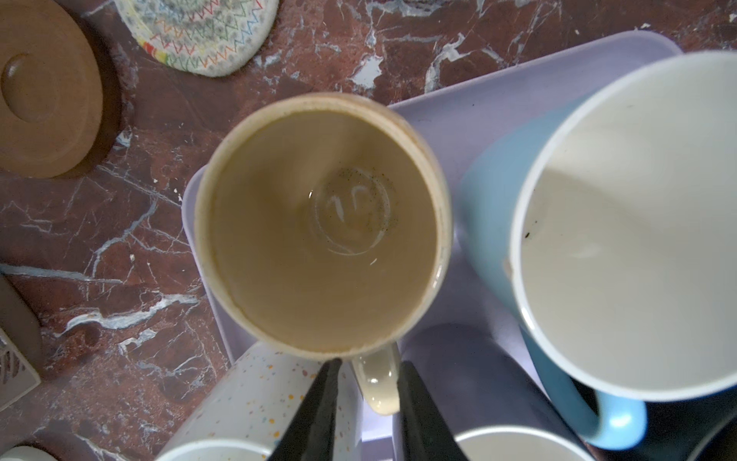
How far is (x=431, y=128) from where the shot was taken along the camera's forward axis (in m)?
0.162

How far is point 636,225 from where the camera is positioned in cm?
10.6

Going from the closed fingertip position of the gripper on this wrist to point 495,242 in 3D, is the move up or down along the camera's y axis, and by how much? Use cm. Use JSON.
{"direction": "up", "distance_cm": 4.7}

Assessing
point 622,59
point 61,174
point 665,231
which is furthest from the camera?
point 61,174

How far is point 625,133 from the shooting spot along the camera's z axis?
91 millimetres

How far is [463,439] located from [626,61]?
0.205m

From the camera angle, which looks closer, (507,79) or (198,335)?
(507,79)

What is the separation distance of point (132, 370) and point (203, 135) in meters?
0.186

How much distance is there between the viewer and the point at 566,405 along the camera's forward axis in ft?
0.341

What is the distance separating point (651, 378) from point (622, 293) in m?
0.036

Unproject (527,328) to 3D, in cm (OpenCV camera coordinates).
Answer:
(4.4, 2.5, 7.1)

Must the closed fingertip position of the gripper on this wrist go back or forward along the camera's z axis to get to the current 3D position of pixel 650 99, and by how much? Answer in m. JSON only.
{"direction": "back", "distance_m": 0.024}

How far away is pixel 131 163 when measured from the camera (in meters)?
0.182

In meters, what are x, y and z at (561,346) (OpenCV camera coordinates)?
(0.055, 0.031, 0.074)

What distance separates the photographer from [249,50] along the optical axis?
6.28 inches

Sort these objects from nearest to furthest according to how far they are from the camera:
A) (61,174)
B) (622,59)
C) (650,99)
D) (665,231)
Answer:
(650,99) < (665,231) < (622,59) < (61,174)

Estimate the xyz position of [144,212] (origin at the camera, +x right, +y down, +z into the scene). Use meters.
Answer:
(-0.161, -0.012, 0.187)

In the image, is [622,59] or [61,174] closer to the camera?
[622,59]

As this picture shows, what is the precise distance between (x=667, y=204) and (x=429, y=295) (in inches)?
3.71

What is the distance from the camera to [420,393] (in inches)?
2.96

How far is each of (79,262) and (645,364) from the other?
324mm

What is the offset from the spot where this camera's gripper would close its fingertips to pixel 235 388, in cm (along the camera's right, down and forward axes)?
(-6.0, 1.7, 2.4)

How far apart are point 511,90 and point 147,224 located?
26.0cm

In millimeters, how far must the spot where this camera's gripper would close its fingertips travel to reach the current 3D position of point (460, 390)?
52

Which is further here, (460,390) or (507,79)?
(507,79)

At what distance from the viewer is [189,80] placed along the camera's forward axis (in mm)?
171

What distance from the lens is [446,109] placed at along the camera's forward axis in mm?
160
